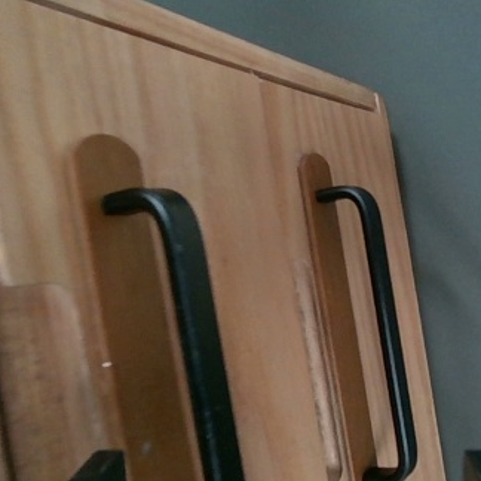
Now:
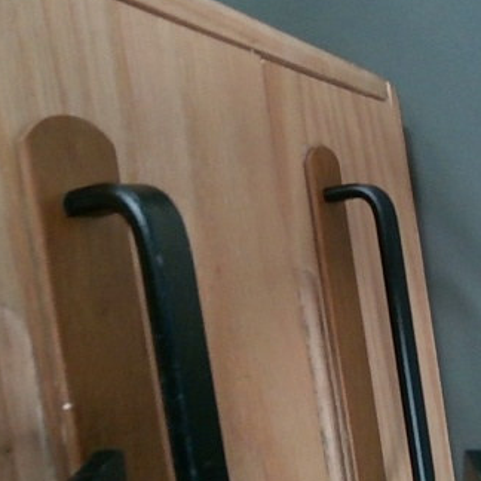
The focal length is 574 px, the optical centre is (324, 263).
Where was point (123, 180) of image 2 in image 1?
[147, 185]
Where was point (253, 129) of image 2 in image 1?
[253, 140]
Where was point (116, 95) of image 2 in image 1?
[139, 116]
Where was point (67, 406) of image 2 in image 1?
[107, 364]
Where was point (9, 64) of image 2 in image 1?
[58, 95]
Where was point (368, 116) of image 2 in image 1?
[357, 125]
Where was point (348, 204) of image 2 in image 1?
[337, 204]
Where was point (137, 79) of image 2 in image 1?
[156, 101]
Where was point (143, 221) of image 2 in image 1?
[166, 218]
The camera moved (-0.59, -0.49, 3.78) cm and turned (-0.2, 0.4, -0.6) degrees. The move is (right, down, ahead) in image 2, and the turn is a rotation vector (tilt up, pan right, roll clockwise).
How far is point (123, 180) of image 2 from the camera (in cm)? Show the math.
In image 1: (147, 185)
Lens distortion: small
With the camera's turn undone = (147, 185) rotated by (0.2, -0.4, 0.6) degrees = (143, 181)
Shift in x = 143 - 123 = 20 px
Pixels from centre = 143 - 324 = -181 px
Depth = (focal length * move right - pixels from centre * move ahead) / shift = (574 * (-0.59) - (-181) * 3.78) / 20 = (-338.66 - (-684.18)) / 20 = 345.52 / 20 = 17.3 cm
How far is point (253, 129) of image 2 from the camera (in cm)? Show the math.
In image 1: (253, 140)
Lens distortion: small
With the camera's turn undone = (253, 140) rotated by (0.2, -0.4, 0.6) degrees = (250, 137)
Shift in y = 137 - 129 = 8 px, too small to triangulate
Depth by eye ≈ 23.9 cm
